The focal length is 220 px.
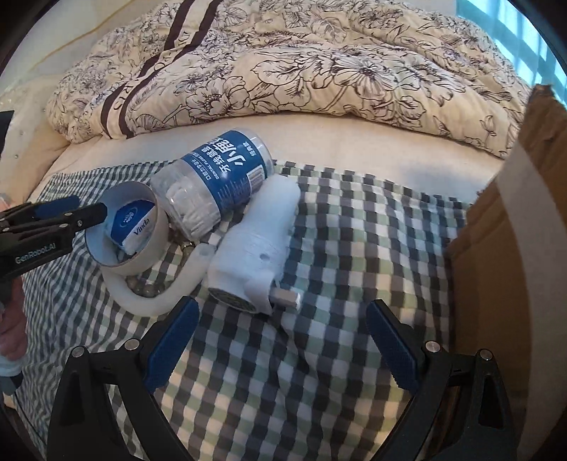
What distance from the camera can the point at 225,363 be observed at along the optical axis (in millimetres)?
119

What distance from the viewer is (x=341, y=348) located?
0.11m

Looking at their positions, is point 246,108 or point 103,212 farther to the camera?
point 246,108

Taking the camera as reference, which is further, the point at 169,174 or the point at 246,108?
the point at 246,108

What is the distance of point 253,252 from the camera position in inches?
4.64

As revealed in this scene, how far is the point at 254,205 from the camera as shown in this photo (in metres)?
0.14

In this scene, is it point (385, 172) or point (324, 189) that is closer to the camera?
point (324, 189)

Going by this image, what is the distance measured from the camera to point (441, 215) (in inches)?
6.00

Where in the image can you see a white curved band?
(149, 301)

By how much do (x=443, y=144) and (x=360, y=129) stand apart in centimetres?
12.0

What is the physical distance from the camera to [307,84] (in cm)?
22.1

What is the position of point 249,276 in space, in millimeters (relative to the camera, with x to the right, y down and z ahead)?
(-17, 19, 110)

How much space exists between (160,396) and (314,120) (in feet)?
1.09

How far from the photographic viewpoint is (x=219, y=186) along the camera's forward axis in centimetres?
14.0

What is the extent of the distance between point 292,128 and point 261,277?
21.1 cm

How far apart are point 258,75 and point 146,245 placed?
0.808 feet

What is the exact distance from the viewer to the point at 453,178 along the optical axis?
0.18m

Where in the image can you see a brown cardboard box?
(514, 248)

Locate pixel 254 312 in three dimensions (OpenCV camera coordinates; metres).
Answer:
(-0.017, 0.044, 0.124)
